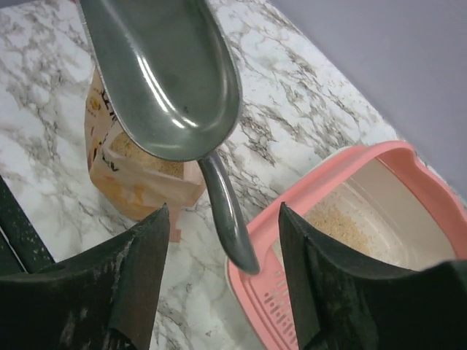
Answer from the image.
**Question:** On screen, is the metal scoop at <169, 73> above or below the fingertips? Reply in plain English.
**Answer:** The metal scoop at <169, 73> appears above the fingertips in the image.

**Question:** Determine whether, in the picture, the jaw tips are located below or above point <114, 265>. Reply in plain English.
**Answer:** In the picture, the jaw tips are above point <114, 265>.

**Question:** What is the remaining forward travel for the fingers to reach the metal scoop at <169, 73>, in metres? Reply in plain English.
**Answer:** To be level with the metal scoop at <169, 73>, the gripper must still advance 0.078 m.

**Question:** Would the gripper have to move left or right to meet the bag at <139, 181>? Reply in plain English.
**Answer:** Relative to my fingers, the bag at <139, 181> is on my left.

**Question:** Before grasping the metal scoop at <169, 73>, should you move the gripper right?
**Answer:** nope

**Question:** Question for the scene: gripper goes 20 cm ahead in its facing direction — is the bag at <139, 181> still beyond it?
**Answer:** nope

